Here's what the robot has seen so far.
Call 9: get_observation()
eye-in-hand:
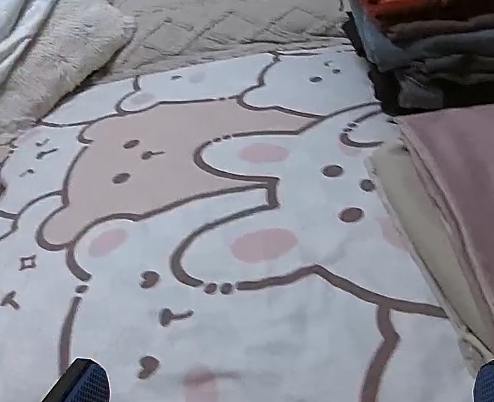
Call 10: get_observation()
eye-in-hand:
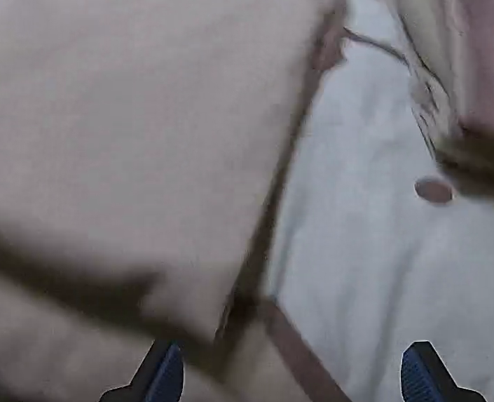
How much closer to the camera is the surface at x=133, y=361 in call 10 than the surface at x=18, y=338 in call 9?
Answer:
207 mm
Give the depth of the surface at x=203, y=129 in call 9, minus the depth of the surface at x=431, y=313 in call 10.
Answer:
455 mm
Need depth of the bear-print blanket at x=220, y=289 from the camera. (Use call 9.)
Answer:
378 mm
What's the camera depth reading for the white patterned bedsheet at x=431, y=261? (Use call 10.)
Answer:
182 mm
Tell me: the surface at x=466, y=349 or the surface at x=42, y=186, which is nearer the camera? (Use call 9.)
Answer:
The surface at x=466, y=349
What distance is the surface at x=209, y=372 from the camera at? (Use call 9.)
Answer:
310 mm
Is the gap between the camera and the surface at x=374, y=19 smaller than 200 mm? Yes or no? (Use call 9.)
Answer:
No
